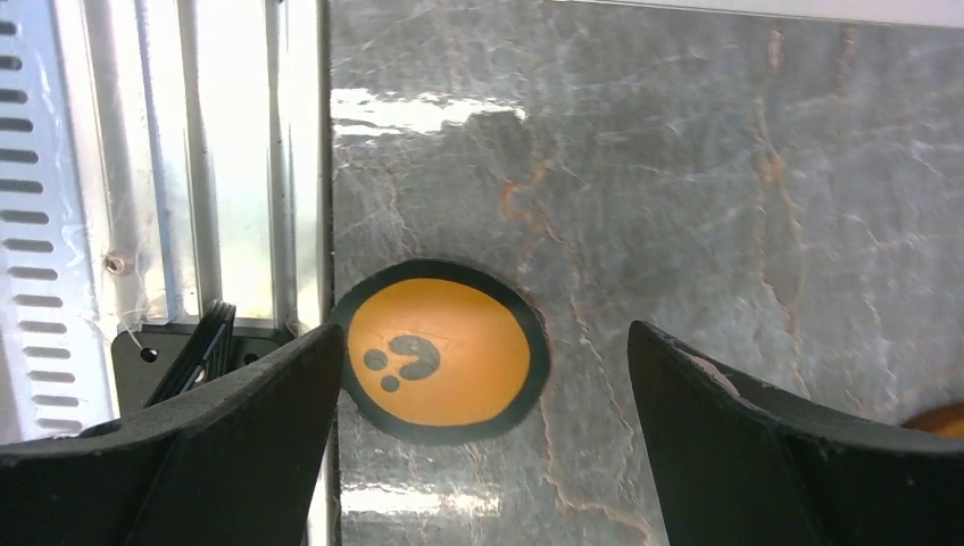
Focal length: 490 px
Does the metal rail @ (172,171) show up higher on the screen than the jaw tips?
Yes.
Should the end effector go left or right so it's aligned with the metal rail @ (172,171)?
left
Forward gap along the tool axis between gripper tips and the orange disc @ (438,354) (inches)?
0.9 in.
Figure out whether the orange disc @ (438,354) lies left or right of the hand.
Pretty sure it's left.
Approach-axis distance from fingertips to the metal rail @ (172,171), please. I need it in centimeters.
About 6.4 cm, forward only.
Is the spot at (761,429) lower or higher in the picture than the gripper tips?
The spot at (761,429) is lower in the picture.
